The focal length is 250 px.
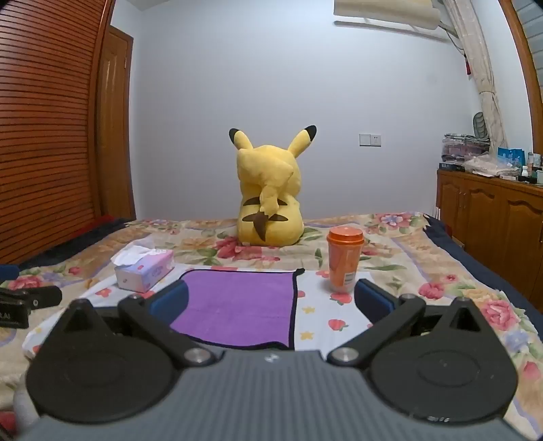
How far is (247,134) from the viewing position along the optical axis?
179.7 cm

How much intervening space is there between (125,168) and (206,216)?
844mm

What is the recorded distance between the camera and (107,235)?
88.5cm

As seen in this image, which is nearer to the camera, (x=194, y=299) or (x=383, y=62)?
(x=194, y=299)

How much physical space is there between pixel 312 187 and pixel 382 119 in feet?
2.501

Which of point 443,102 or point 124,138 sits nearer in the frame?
point 443,102

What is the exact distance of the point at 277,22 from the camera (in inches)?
60.31

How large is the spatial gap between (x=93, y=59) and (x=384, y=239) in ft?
5.036

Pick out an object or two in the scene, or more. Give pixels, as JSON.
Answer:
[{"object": "wooden cabinet", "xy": [492, 217]}]

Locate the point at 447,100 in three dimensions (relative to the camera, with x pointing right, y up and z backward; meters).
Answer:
(1.427, 1.004, -1.508)

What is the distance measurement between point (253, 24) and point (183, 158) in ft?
4.141

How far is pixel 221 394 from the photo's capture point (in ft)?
0.141

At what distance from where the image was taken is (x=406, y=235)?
3.006ft

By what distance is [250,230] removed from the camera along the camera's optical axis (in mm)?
859

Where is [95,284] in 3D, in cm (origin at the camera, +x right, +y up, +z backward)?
(-50.5, -17.5, -56.6)

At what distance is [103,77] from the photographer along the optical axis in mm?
850

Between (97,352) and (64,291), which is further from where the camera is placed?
(64,291)

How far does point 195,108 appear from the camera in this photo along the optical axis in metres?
1.773
